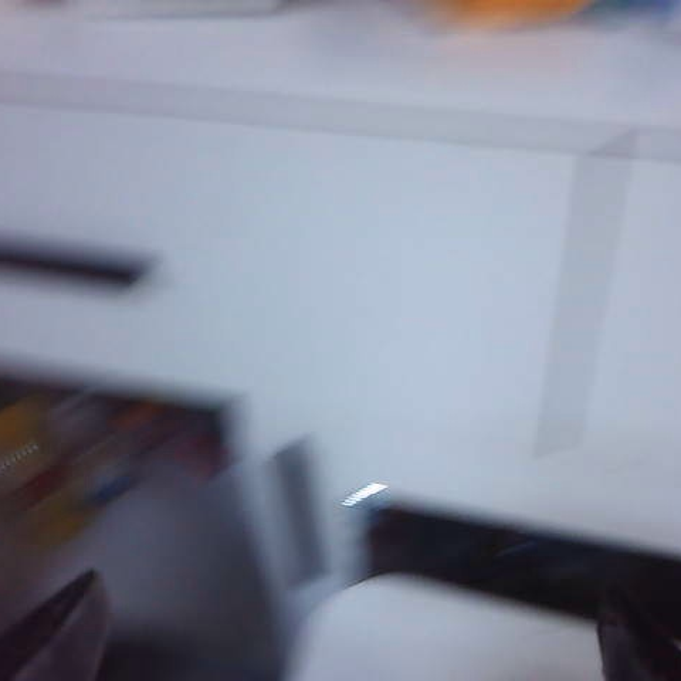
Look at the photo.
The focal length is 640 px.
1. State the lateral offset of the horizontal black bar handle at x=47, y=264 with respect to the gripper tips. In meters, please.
left: 0.202 m
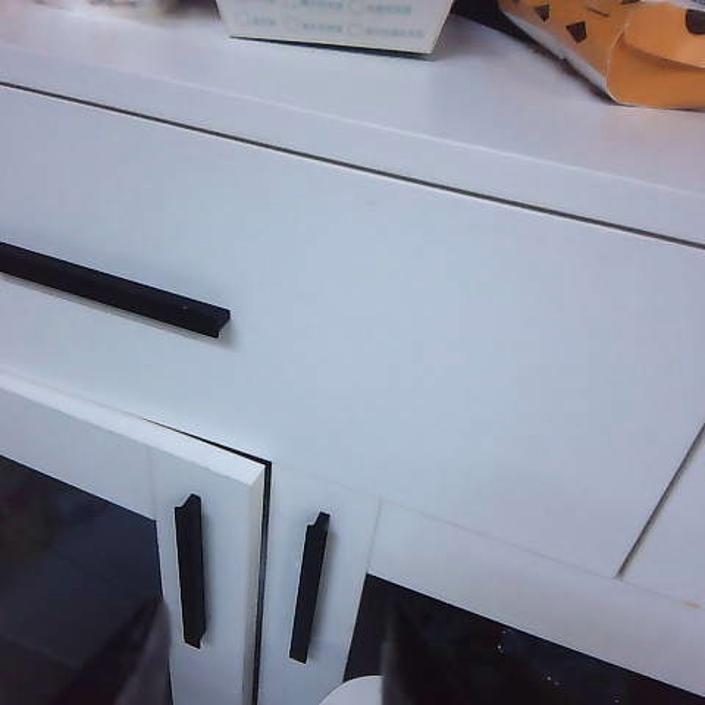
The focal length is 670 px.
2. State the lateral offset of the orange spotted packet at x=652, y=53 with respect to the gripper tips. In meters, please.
right: 0.144 m
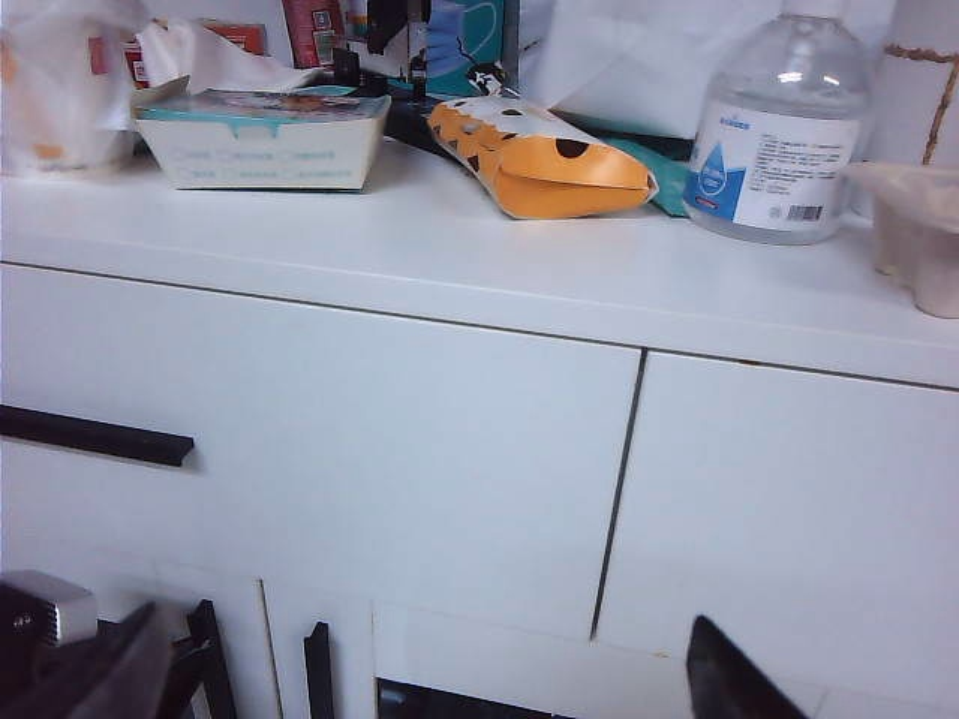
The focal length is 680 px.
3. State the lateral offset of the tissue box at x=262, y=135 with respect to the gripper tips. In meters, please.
left: 0.120 m
